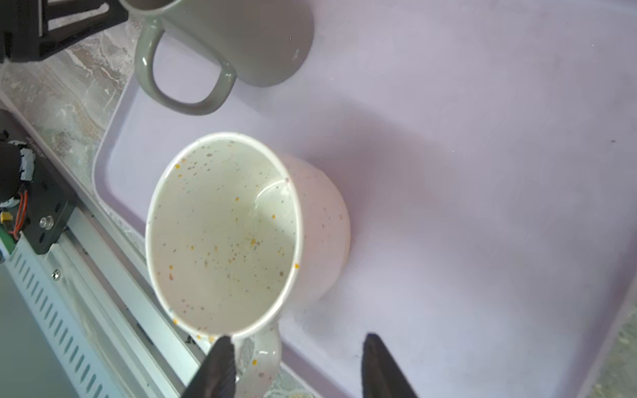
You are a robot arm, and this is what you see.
Depth ordering question: the spot at pixel <22, 2> in front of the spot at pixel <89, 73> relative to the camera? -> yes
Looking at this photo, what's the depth of the spot at pixel <177, 243>? Use a full sentence. -> In this image, the depth of the spot at pixel <177, 243> is roughly 7.6 inches.
What's the z-distance of the spot at pixel <404, 153> from the camera? Use a full sentence. -> Seen from the camera, the spot at pixel <404, 153> lies at a depth of 8.9 inches.
How far does the camera sit from the spot at pixel <556, 262>? Use a full sentence. -> The distance from the camera to the spot at pixel <556, 262> is 7.7 inches.
Determine the distance from the spot at pixel <547, 39> to the spot at pixel <177, 243>. Use a full sentence. -> Measured in 3D, the distance from the spot at pixel <547, 39> to the spot at pixel <177, 243> is 9.3 inches.
